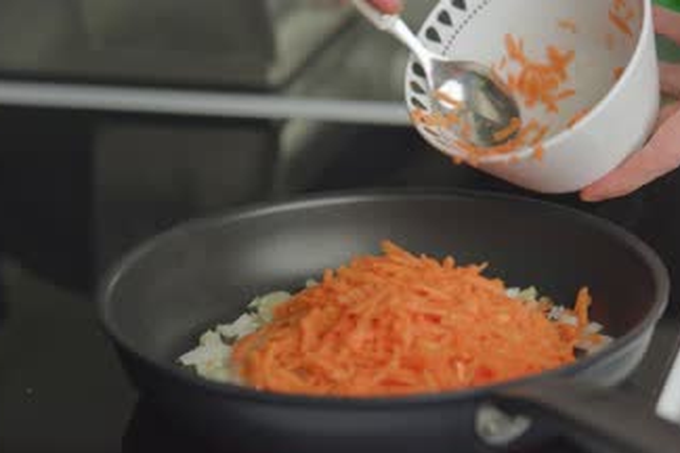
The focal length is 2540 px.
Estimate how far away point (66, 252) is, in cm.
151.6
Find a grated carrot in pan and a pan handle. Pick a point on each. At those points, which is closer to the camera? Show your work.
Grated carrot in pan: pixel (404, 330), depth ≈ 122.3 cm
Pan handle: pixel (624, 430), depth ≈ 108.2 cm
Comparison: 108.2 < 122.3
Closer to the camera: pan handle
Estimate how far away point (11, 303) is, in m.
1.436
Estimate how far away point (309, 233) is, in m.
1.416
